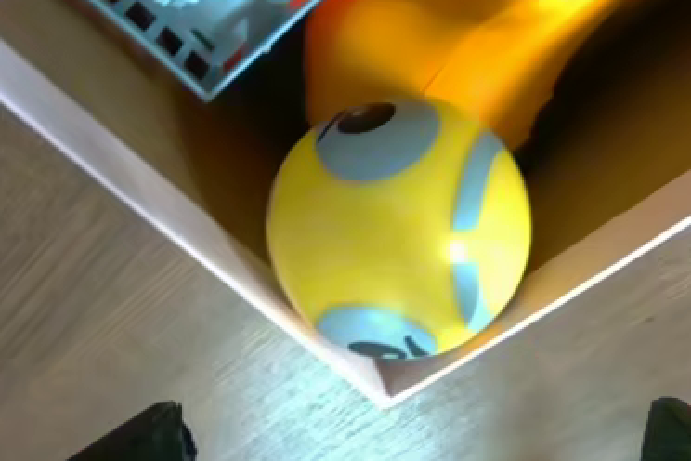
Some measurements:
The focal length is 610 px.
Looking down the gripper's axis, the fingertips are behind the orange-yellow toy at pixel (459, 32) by 0.08 meters.
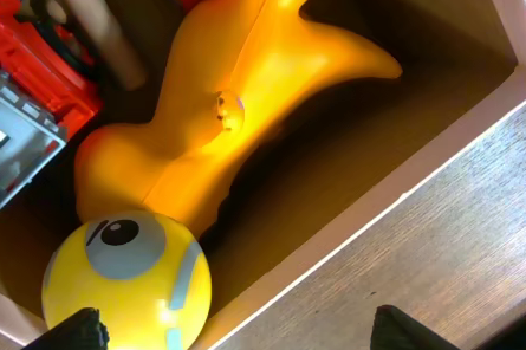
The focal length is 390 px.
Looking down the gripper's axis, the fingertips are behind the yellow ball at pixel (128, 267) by 0.03 meters.
